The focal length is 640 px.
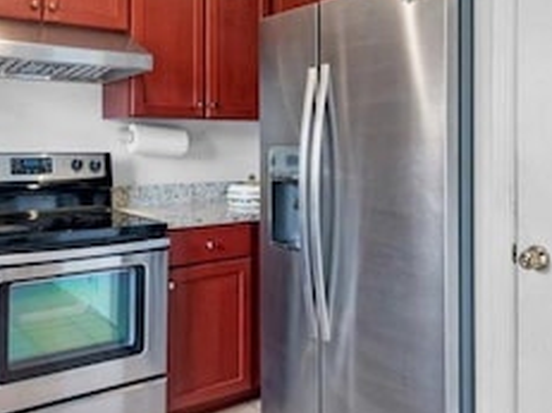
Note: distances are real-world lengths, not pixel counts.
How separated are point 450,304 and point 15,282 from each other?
147 cm

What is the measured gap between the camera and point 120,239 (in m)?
2.50

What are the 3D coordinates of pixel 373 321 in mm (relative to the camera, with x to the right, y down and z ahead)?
(314, 356, 2122)

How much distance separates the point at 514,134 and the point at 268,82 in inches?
39.8

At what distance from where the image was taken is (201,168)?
3.52 meters

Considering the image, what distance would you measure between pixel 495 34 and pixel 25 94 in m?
2.09

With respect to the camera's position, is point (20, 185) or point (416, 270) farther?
point (20, 185)

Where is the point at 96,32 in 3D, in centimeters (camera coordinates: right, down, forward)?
(-81, -80, 278)

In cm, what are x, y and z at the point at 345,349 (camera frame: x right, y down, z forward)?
(23, 47, 224)

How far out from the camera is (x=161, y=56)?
3.02 metres

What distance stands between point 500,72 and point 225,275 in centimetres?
159

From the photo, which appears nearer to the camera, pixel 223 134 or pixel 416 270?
pixel 416 270

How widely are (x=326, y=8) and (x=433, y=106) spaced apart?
0.57 metres

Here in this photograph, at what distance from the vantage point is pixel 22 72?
109 inches

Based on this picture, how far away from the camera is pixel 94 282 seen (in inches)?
99.1

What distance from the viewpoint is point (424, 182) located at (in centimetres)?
191

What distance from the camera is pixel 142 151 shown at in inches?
126

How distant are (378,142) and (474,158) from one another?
293 millimetres

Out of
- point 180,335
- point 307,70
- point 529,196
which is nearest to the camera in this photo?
point 529,196

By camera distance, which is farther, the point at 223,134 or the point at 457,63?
the point at 223,134

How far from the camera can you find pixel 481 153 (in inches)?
75.3

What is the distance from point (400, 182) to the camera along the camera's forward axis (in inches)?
77.8

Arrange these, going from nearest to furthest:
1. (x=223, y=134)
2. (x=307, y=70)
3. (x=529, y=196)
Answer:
1. (x=529, y=196)
2. (x=307, y=70)
3. (x=223, y=134)
